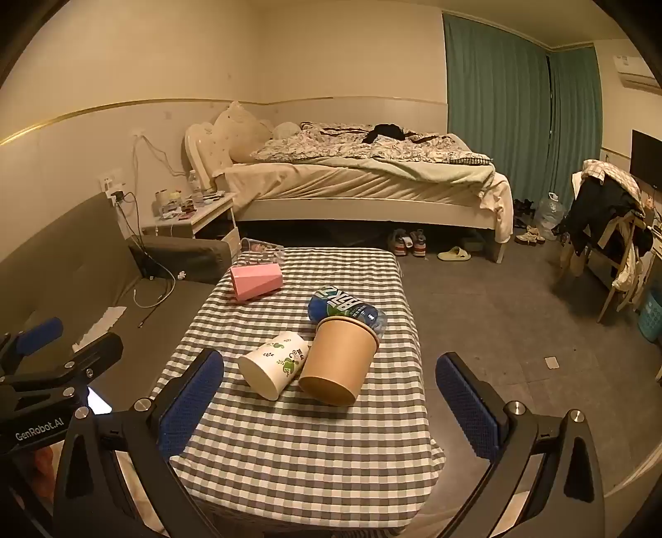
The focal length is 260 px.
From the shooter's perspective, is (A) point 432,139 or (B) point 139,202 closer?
(B) point 139,202

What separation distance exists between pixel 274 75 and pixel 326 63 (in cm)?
61.0

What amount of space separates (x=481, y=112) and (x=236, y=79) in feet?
8.834

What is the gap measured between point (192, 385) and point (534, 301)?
1691mm

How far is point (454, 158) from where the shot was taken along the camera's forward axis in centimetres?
128.8

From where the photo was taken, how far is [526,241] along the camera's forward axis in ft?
5.774

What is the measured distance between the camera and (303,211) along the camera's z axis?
1.529 meters

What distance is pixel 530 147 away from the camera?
7.080 feet

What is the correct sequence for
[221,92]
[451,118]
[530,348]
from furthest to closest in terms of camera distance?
[451,118]
[221,92]
[530,348]

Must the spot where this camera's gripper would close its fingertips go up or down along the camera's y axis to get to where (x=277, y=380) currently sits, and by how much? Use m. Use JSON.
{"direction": "down", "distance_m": 0.086}

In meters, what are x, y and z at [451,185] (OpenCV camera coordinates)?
(0.712, -0.544, 1.320)

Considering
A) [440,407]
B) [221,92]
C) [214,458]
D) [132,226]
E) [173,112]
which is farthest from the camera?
[221,92]

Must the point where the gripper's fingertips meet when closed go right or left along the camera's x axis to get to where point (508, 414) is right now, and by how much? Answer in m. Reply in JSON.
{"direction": "right", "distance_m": 0.056}

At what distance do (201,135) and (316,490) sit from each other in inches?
74.34

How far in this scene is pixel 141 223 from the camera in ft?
3.620

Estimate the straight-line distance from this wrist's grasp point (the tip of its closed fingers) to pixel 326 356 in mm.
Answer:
164

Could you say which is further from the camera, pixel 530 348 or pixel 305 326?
pixel 530 348

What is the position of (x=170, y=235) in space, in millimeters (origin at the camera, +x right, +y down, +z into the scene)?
(-802, -213, 1089)

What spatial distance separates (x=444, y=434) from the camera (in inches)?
26.63

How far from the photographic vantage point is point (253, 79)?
6.700 ft

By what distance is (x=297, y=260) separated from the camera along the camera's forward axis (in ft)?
1.997

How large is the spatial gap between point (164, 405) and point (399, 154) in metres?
1.657

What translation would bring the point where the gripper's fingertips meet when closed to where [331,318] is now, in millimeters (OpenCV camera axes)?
(0, 16, 196)

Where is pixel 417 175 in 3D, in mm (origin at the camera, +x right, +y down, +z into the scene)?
(496, -584, 1316)

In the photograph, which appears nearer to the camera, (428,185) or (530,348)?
(530,348)

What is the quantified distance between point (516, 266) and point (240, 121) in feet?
8.400

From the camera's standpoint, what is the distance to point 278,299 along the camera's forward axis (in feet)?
1.609
